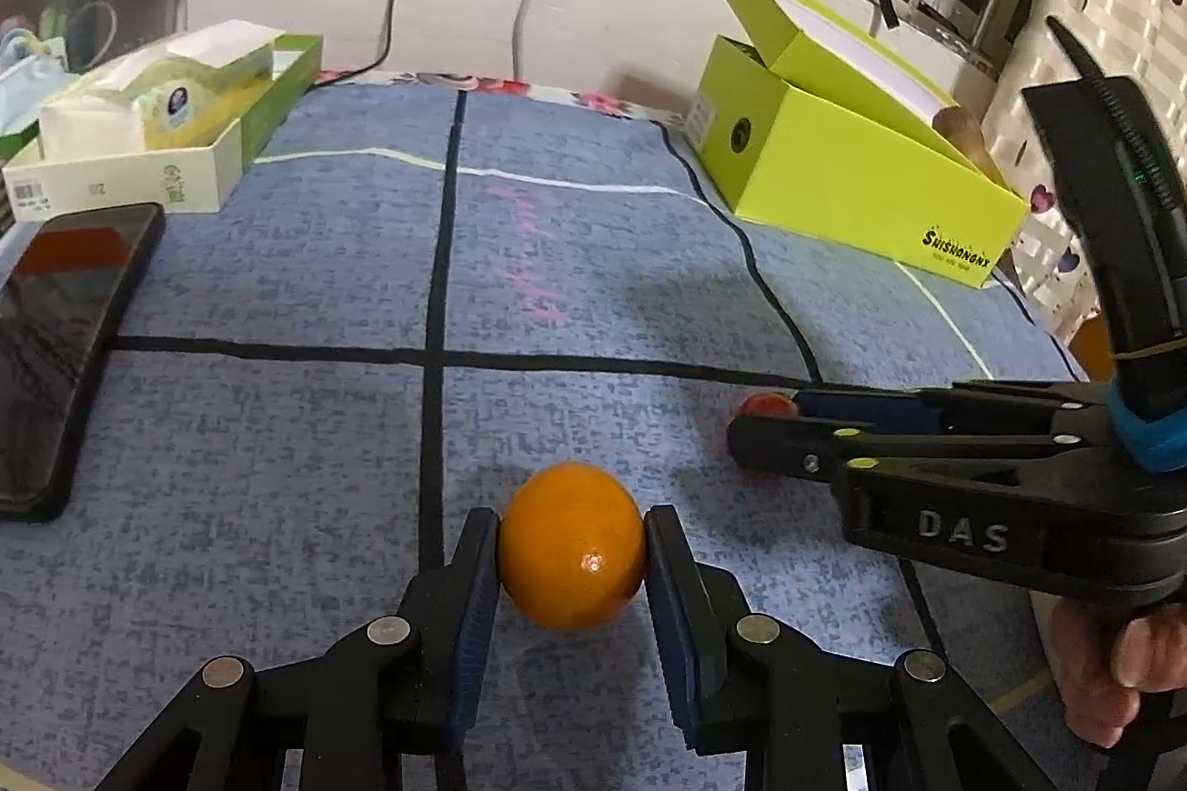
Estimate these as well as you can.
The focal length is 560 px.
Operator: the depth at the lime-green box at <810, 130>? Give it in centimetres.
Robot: 29.7
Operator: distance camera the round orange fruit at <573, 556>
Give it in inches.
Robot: 4.0
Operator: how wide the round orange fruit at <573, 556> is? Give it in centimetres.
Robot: 2.9
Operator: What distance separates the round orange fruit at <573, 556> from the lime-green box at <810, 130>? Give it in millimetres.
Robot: 306
